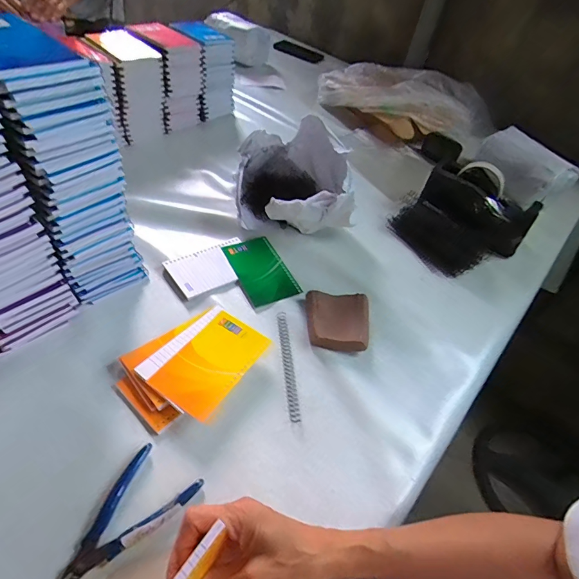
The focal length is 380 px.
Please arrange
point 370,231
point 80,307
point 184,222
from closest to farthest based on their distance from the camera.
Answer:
point 80,307 → point 184,222 → point 370,231

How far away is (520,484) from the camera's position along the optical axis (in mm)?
1324

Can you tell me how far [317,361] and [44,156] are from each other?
1.203 ft

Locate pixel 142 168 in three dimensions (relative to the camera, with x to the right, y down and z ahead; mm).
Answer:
(-320, -264, 821)

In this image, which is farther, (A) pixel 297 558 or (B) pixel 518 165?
(B) pixel 518 165

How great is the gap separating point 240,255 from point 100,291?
205mm

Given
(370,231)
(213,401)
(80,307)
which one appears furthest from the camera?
(370,231)

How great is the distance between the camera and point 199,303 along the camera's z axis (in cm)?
52.9

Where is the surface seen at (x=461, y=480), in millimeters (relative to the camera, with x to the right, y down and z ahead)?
(574, 636, 1258)

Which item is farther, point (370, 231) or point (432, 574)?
point (370, 231)

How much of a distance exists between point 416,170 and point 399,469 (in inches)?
27.81

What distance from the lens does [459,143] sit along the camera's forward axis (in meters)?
0.93

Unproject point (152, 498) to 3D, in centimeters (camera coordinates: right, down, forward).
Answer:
(-12.9, 19.6, 35.4)

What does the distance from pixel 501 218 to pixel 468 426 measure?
3.323ft

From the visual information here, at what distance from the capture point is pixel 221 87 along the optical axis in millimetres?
876

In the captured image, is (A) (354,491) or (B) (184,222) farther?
(B) (184,222)

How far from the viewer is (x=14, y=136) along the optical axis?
1.093 feet

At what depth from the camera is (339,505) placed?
1.244 feet

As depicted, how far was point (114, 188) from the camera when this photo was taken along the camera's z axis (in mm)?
440

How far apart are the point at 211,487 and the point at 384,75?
107.2 centimetres

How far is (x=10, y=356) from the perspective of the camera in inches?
17.00

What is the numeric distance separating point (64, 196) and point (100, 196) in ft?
0.15

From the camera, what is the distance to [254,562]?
28.2 centimetres
